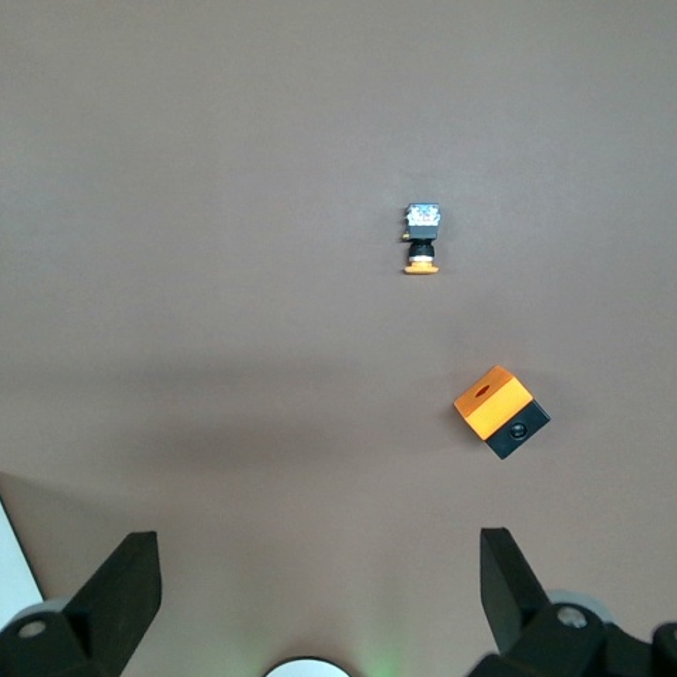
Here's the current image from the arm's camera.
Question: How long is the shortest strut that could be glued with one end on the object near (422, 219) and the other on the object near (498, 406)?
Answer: 12.9 centimeters

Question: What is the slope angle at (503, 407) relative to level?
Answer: 3°

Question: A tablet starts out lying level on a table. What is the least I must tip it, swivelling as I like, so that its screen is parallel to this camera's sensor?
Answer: 8°

